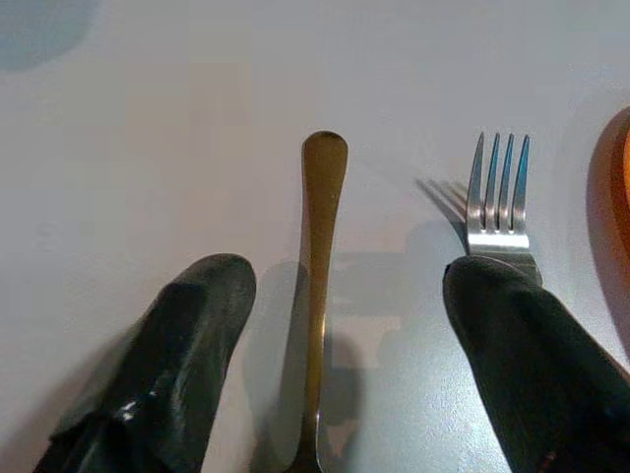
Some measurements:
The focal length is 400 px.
The photo places pixel (451, 316) at a depth of 101 mm.
Pixel (503, 219) has a depth from the camera of 155 mm.
The depth of pixel (151, 55) is 192 mm.
Measured from the camera, pixel (55, 192) is 145 mm away.
As far as I can tell, pixel (385, 224) is 156 mm from the camera.
From the viewpoint of this photo, pixel (75, 244) is 136 mm away.
In this image, the depth of pixel (363, 313) is roughly 136 mm.
The direct distance between pixel (385, 224) and pixel (75, 244) works out to 111 mm.
